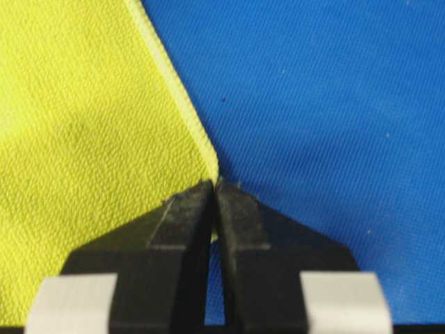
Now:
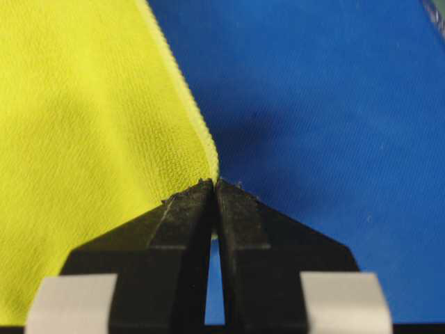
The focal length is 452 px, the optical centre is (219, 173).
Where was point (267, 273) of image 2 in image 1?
on the gripper
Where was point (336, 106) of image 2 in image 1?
[314, 74]
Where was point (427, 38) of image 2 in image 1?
out of view
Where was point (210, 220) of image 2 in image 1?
on the gripper
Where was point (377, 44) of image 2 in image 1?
out of view
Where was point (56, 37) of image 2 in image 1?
out of view
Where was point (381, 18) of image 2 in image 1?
out of view
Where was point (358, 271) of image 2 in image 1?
on the gripper
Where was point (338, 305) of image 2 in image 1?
on the gripper
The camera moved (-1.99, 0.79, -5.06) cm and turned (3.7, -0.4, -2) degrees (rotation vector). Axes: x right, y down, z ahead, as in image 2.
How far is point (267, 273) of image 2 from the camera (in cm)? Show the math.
Match in image 1: it moves with the camera, so can't triangulate
Depth: about 8.0 cm
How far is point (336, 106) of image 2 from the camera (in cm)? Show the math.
Match in image 1: (314, 74)
Lens distortion: small
With the camera's turn undone = (314, 74) rotated by (-3.7, 0.4, 2) degrees = (319, 107)
Shift in x = 319 - 336 = -17 px
Pixels from centre = 319 - 219 = 100 px
Depth = (focal length * move right - pixels from centre * move ahead) / shift = (452 * (-1.99) - 100 * (-5.06)) / (-17) = (-899.48 - (-506)) / (-17) = -393.48 / (-17) = 23.1 cm
